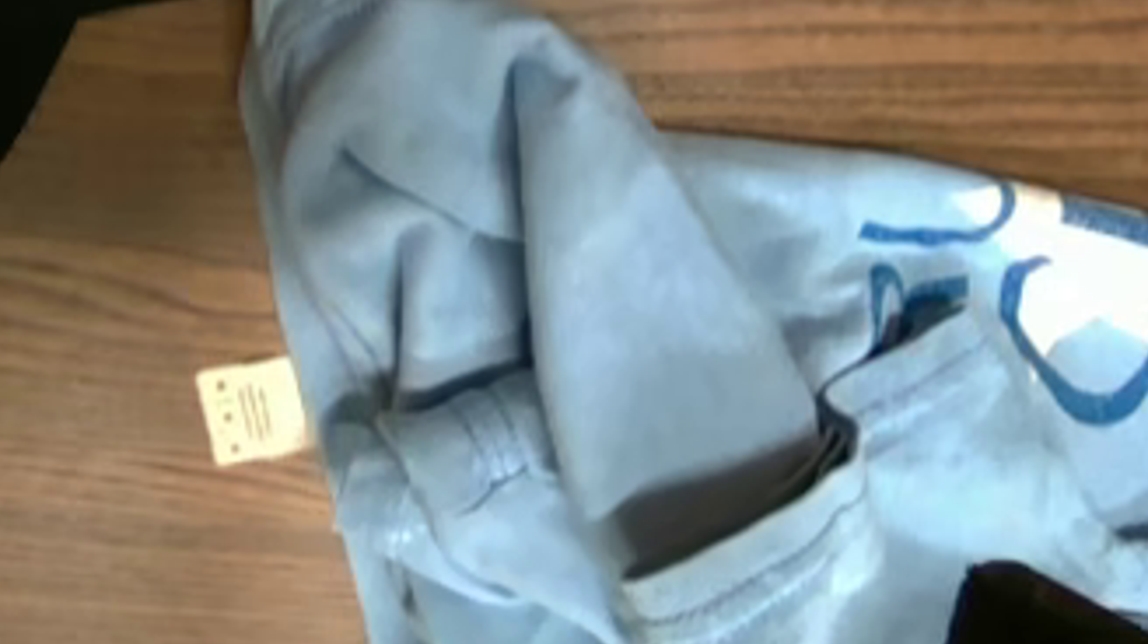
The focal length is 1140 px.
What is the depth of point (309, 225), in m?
0.223
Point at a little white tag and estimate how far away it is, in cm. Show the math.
Location: (246, 407)
Edges: (203, 422), (299, 400)
Apparent size = sqrt((299 - 203)**2 + (422 - 400)**2) = 98 px
Physical size ~ 2.3 cm
Distance from the camera = focal length * physical size / apparent size = 1140 * 2.3 / 98 = 26.8 cm
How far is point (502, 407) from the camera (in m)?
0.239
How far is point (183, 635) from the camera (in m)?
0.293
